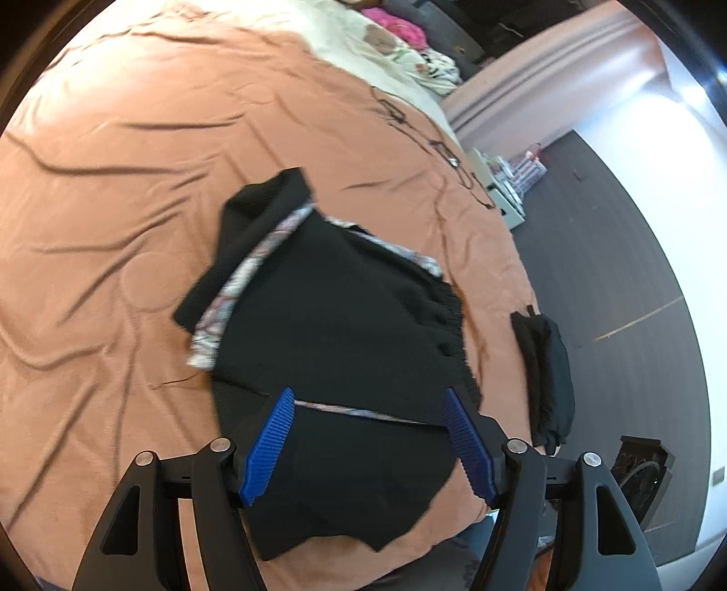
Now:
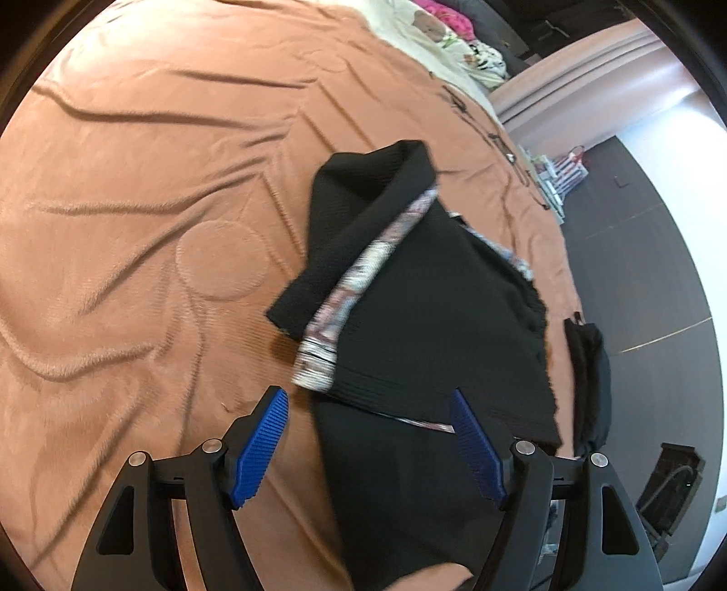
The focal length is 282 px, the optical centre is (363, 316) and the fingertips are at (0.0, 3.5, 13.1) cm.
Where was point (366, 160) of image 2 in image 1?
[259, 190]
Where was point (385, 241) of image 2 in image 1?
[253, 257]
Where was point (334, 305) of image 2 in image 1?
[216, 308]
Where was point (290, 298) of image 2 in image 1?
[187, 305]
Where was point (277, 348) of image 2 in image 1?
[186, 342]
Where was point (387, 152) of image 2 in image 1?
[274, 181]
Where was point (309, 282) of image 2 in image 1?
[200, 293]
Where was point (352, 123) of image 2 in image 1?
[270, 152]
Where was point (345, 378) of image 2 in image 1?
[230, 362]
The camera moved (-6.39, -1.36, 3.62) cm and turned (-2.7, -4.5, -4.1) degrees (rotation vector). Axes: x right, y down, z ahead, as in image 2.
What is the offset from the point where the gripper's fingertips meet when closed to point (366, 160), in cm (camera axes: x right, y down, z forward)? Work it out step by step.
Same point in image 1: (259, 190)
Lens distortion: too large to triangulate
Depth ≈ 17.5 cm
Right of the camera ≈ 0.2 cm
Down from the camera ≈ -10.8 cm
From the fingertips = (right, down, depth) − fingertips = (0.2, -10.8, 17.5) − (0.0, 3.5, 13.1) = (0.2, -14.3, 4.4) cm
If I closed now, would that point be between the fingertips? no
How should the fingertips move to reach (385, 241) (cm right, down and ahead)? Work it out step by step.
Same point in image 1: (253, 257)
Lens distortion: too large to triangulate
Depth ≈ 14.1 cm
Right of the camera = (x − centre x) × depth ÷ focal length = (385 − 363) × 14.1 ÷ 282 = 1.1 cm
Down from the camera = (y − centre y) × depth ÷ focal length = (241 − 316) × 14.1 ÷ 282 = -3.8 cm
From the fingertips = (right, down, depth) − fingertips = (1.1, -3.8, 14.1) − (0.0, 3.5, 13.1) = (1.1, -7.3, 1.0) cm
If I closed now, would that point be between the fingertips? no
